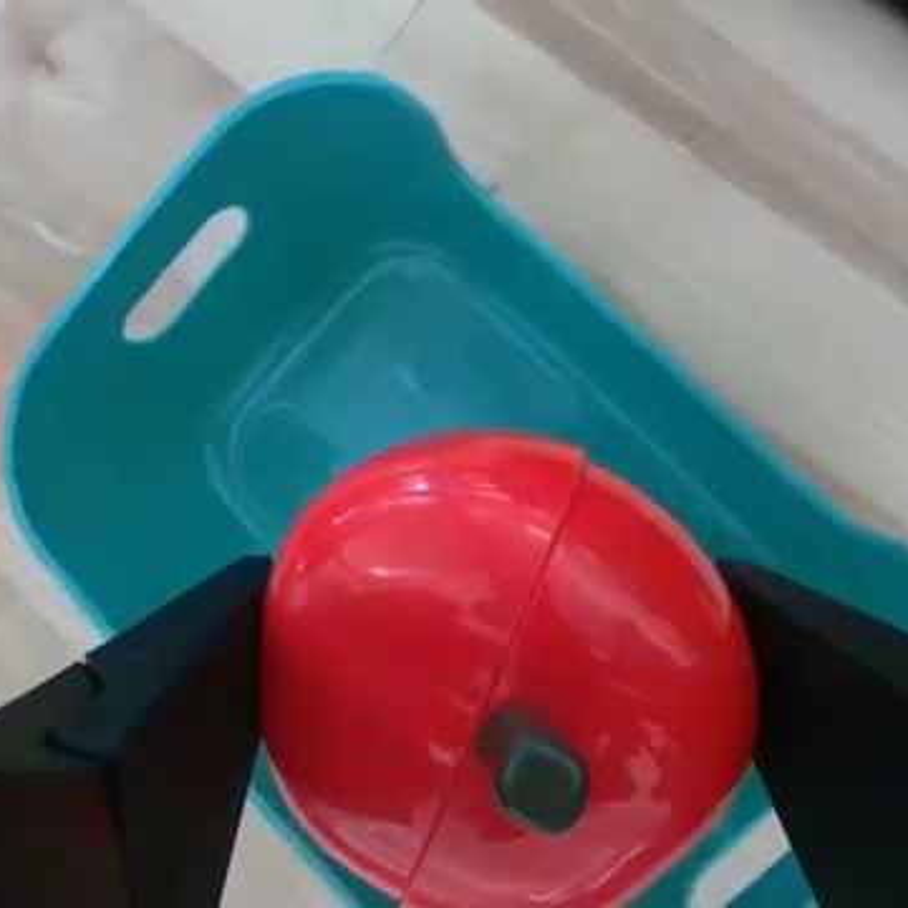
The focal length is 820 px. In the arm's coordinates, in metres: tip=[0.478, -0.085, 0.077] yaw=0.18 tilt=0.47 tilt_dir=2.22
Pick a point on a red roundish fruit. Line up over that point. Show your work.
Red roundish fruit: pixel (505, 662)
Spot straight below the gripper: (511, 605)
Error right in the picture ≈ 0.004 m
Error up in the picture ≈ -0.002 m
Picture right, in the arm's axes = (cos(yaw), sin(yaw)) = (cos(0.18), sin(0.18)) = (0.984, 0.179)
Picture up, in the arm's axes = (-sin(yaw), cos(yaw)) = (-0.179, 0.984)
Move = error right × picture right + error up × picture up = 0.004 × (0.984, 0.179) + (-0.002) × (-0.179, 0.984) = (0.004, -0.001) m
Goal = tip + move = (0.478, -0.085) + (0.004, -0.001) = (0.482, -0.086) m
Distance to move = √(0.004² + (-0.001)²) = 0.004 m
Lined up before moving (within 0.02 m)? 0.004 < 0.02, so yes
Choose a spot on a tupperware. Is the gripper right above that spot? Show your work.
Tupperware: pixel (303, 329)
Spot straight below the gripper: (511, 605)
Error right in the picture ≈ -0.056 m
Error up in the picture ≈ 0.055 m
Picture right, in the arm's axes = (cos(yaw), sin(yaw)) = (cos(0.18), sin(0.18)) = (0.984, 0.179)
Picture up, in the arm's axes = (-sin(yaw), cos(yaw)) = (-0.179, 0.984)
Move = error right × picture right + error up × picture up = -0.056 × (0.984, 0.179) + 0.055 × (-0.179, 0.984) = (-0.065, 0.044) m
Goal = tip + move = (0.478, -0.085) + (-0.065, 0.044) = (0.413, -0.041) m
Distance to move = √((-0.065)² + 0.044²) = 0.078 m
Lined up (within 0.02 m)? 0.078 ≥ 0.02, so no
